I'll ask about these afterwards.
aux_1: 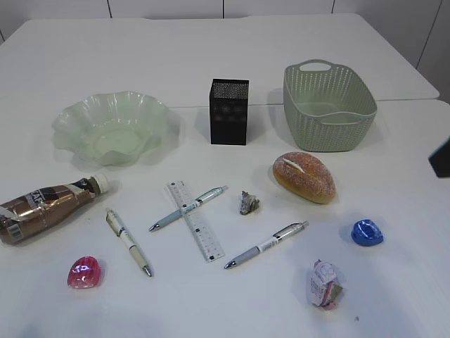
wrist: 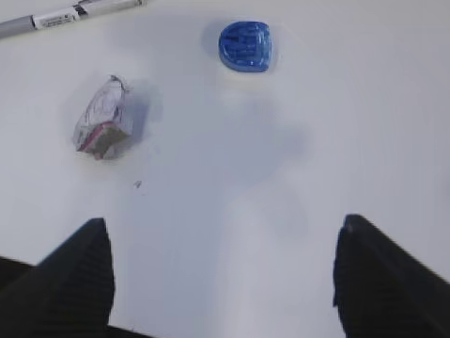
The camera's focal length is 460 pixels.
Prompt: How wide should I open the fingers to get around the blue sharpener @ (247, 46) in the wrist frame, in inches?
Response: Approximately 1.6 inches.

